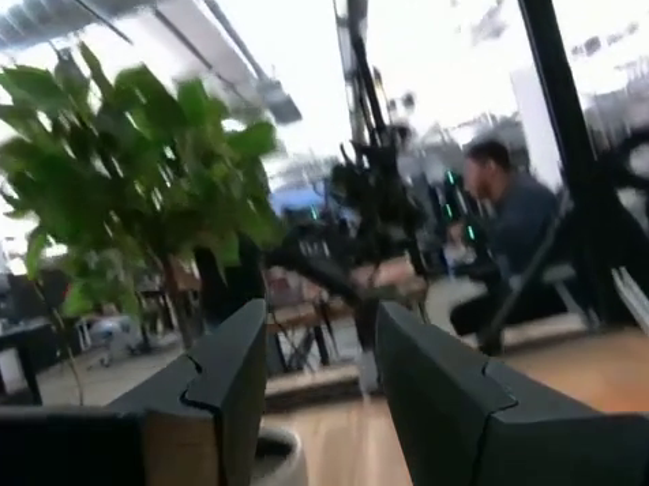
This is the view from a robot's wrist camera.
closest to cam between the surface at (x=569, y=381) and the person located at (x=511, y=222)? surface at (x=569, y=381)
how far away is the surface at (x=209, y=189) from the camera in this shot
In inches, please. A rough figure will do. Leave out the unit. 13
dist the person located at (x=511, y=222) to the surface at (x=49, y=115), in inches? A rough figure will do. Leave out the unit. 74
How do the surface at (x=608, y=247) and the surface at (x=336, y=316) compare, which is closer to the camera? surface at (x=608, y=247)
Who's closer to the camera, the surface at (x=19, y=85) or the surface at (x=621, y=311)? surface at (x=19, y=85)
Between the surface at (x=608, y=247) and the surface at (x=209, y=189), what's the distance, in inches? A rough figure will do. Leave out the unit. 26
